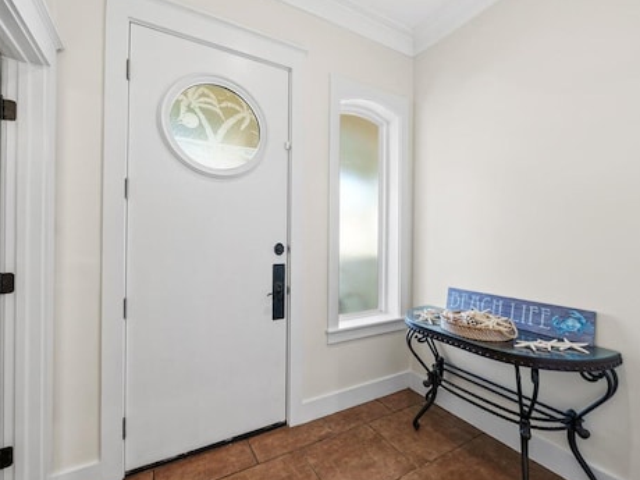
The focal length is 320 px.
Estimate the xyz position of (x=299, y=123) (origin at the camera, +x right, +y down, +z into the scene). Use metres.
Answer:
(-0.12, -0.82, 2.25)

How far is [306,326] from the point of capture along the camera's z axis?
2.32 m

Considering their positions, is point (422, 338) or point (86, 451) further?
point (422, 338)

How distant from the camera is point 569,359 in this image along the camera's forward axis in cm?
133

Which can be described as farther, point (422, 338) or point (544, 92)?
point (422, 338)

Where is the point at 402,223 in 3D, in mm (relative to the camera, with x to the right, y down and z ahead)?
(728, -143, 2641)

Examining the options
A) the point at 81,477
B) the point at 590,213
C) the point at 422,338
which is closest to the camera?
the point at 590,213

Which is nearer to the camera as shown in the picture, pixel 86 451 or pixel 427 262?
pixel 86 451

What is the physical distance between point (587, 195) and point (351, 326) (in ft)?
5.73

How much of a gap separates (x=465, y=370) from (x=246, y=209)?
1.87 meters

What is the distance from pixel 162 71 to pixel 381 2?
1.62 metres

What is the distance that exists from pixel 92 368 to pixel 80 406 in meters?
0.19

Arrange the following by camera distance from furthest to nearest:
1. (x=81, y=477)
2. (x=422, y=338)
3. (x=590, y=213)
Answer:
(x=422, y=338) → (x=81, y=477) → (x=590, y=213)

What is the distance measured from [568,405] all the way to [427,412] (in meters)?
0.98

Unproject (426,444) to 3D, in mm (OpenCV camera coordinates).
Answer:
(688, 1290, 1951)

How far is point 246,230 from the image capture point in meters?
2.13

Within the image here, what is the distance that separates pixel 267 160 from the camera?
217cm

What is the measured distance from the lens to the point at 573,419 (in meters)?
1.48

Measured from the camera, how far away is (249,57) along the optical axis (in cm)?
212

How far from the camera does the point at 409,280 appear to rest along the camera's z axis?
2.69 meters

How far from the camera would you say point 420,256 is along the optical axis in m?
2.61

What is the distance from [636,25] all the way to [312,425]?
115 inches

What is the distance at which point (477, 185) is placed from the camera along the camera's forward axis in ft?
6.92
